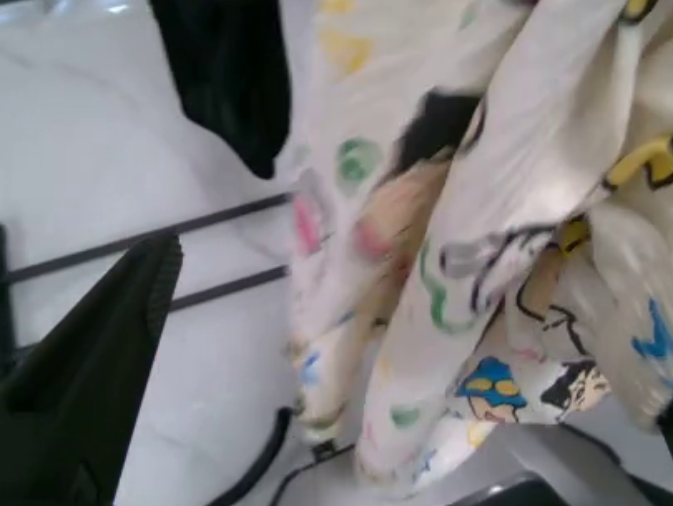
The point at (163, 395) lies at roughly 83.3 cm from the camera.
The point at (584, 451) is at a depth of 57.3 cm.
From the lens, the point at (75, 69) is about 114.1 cm away.
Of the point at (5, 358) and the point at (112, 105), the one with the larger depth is the point at (112, 105).
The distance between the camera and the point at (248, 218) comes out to 99.0 cm.
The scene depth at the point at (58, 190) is 100.3 cm.
